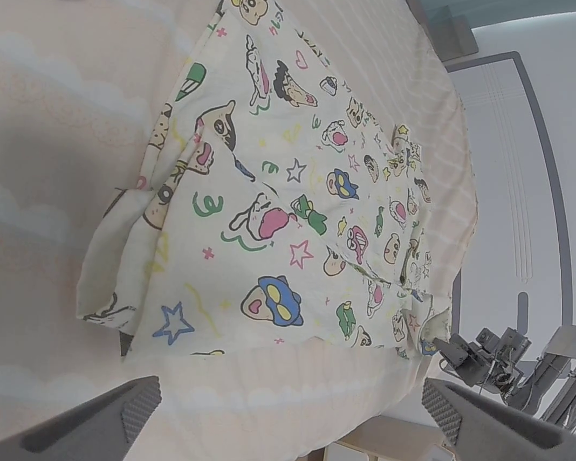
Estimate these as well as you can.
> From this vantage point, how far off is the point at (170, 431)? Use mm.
143
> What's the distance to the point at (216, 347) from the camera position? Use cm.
17.1
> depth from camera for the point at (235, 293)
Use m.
0.180
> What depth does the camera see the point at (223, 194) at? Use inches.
6.6
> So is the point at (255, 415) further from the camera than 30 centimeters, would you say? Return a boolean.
False
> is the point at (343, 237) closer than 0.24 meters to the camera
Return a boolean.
False
